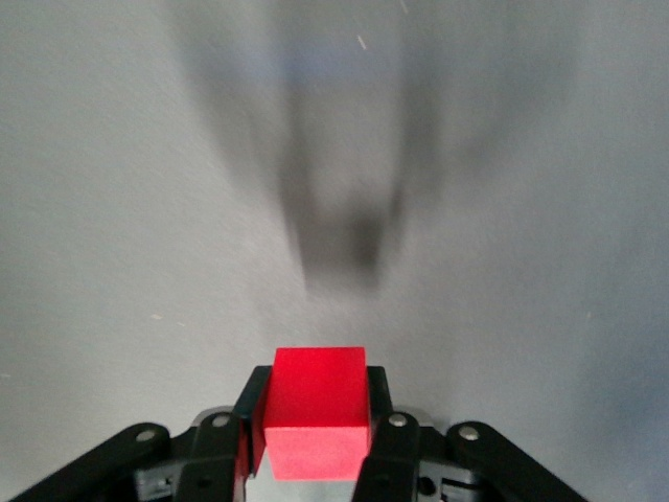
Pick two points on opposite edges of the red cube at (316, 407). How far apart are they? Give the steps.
Actual size: about 4.6 cm
Edge pixels: (316, 347), (316, 480)
Size in pixels = 480 - 347 = 133 px
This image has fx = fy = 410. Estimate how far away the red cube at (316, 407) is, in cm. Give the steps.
Distance = focal length * actual size / size in pixels = 410 * 4.6 / 133 = 14.2 cm
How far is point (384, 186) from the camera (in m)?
0.176
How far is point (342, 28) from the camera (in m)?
0.144
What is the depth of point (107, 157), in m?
0.168
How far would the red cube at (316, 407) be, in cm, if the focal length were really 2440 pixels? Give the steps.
Distance = focal length * actual size / size in pixels = 2440 * 4.6 / 133 = 84.4 cm
